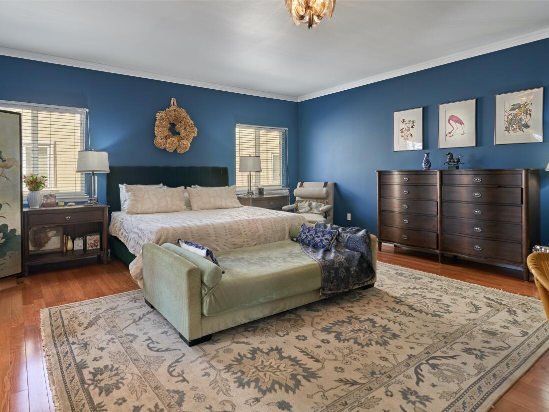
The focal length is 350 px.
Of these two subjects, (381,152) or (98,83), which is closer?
(98,83)

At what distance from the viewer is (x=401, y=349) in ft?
7.67

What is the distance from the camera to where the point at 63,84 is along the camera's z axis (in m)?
4.50

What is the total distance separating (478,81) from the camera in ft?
15.2

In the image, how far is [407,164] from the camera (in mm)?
5483

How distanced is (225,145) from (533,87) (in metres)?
4.33

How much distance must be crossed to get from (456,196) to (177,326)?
3.66m

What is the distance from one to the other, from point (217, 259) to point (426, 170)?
3099 mm

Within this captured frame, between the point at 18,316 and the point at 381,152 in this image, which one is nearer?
the point at 18,316

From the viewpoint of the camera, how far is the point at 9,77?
4126 millimetres

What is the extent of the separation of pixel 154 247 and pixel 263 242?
1335mm

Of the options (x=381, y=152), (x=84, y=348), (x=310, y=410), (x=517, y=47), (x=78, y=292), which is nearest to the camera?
(x=310, y=410)

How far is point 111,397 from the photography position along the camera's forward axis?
1.78 m

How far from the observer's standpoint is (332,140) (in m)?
6.54

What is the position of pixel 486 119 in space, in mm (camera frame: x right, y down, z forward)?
(2676, -1098, 4602)

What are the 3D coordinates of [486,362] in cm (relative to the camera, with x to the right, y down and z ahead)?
(129, 95, 221)

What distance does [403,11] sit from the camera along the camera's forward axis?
3407mm

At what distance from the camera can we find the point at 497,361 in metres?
2.22

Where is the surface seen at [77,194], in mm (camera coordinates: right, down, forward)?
(-2720, -155, 4694)

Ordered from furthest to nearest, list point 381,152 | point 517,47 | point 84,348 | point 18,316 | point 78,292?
point 381,152 > point 517,47 > point 78,292 > point 18,316 > point 84,348

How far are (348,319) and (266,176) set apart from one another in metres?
4.41

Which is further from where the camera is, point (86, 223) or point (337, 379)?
point (86, 223)

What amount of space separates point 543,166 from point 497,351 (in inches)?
110
